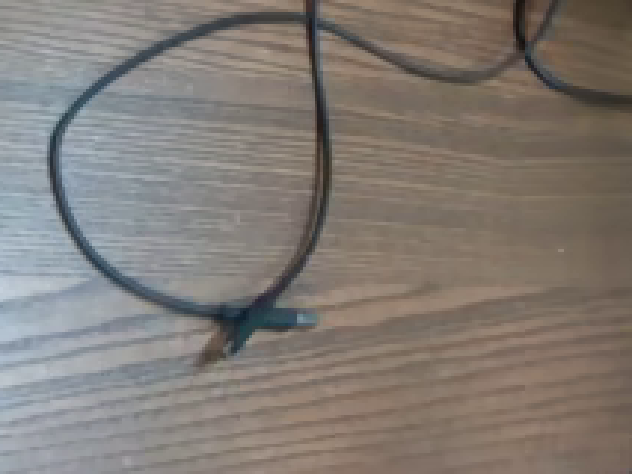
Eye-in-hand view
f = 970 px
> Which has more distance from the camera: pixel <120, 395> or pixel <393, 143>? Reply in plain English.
Pixel <393, 143>, by depth.
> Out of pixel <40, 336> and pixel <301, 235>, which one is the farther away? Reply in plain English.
pixel <301, 235>
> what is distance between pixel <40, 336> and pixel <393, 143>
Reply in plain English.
Close to 21.7 cm.
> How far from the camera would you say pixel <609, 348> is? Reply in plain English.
I'd say 56.8 cm.
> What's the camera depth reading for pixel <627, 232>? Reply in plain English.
I'd estimate 59.2 cm.
